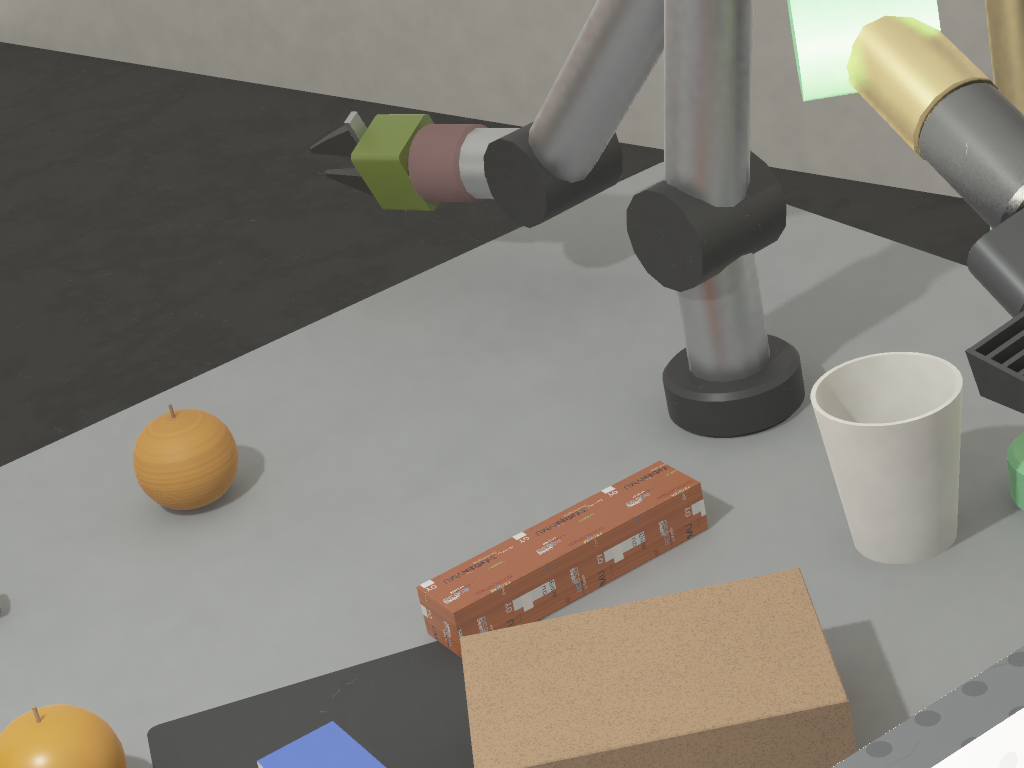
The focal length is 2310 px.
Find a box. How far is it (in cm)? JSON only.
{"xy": [565, 556], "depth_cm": 141.5}
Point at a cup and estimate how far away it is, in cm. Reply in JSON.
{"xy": [898, 458], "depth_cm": 135.3}
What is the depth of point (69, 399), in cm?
375.6
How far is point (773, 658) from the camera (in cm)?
122.7
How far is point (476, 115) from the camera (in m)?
4.530
